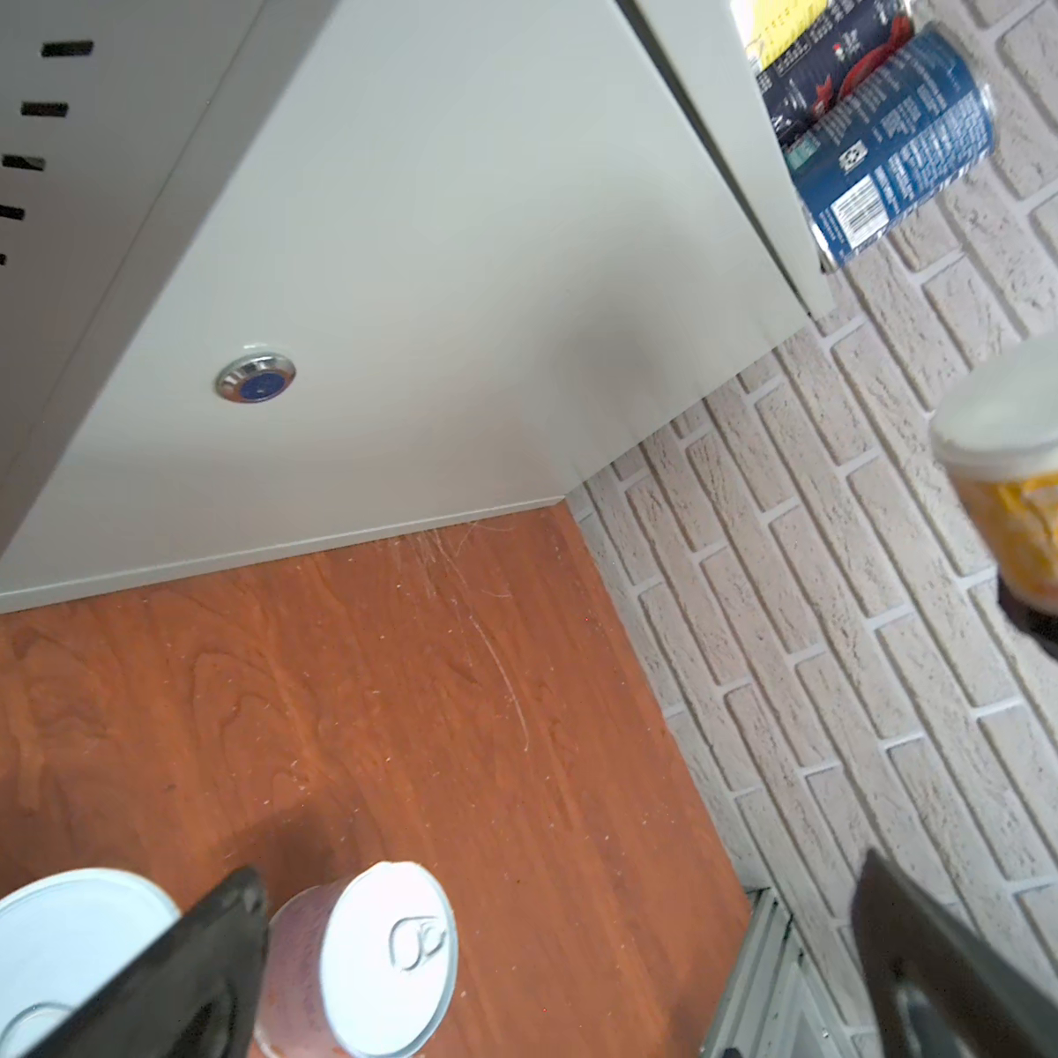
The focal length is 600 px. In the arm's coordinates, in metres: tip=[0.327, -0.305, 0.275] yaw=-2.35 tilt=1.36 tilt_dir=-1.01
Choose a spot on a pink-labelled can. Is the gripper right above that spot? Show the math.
Pink-labelled can: at (363, 960)
Where the gripper would land: below the picture
Offset right in the picture ≈ 0.091 m
Offset up in the picture ≈ 0.039 m
Picture right, in the arm's axes = (cos(yaw), sin(yaw)) = (cos(-2.35), sin(-2.35)) = (-0.703, -0.711)
Picture up, in the arm's axes = (-sin(yaw), cos(yaw)) = (0.711, -0.703)
Move = offset right · picture right + offset up · picture up = 0.091 · (-0.703, -0.711) + 0.039 · (0.711, -0.703) = (-0.036, -0.092) m
Goal = tip + move = (0.327, -0.305) + (-0.036, -0.092) = (0.291, -0.397) m
Length of the move = √((-0.036)² + (-0.092)²) = 0.099 m
Lined up (within 0.02 m)? 0.099 ≥ 0.02, so no
